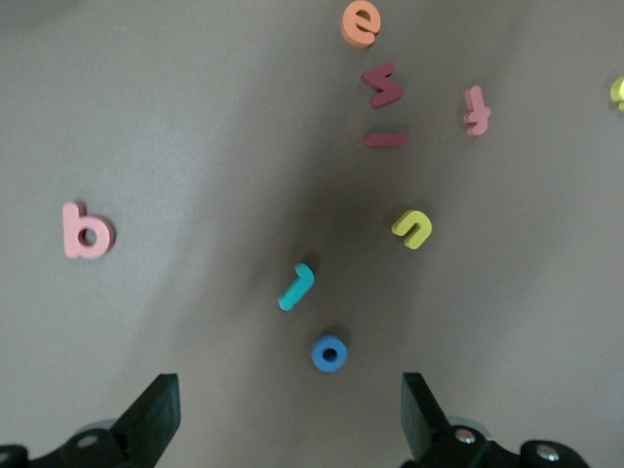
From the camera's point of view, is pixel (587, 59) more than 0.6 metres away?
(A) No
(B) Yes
(A) No

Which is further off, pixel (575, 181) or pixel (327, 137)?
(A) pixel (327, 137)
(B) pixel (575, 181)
(B) pixel (575, 181)

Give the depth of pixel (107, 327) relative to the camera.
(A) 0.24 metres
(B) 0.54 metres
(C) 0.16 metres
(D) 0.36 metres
(A) 0.24 metres

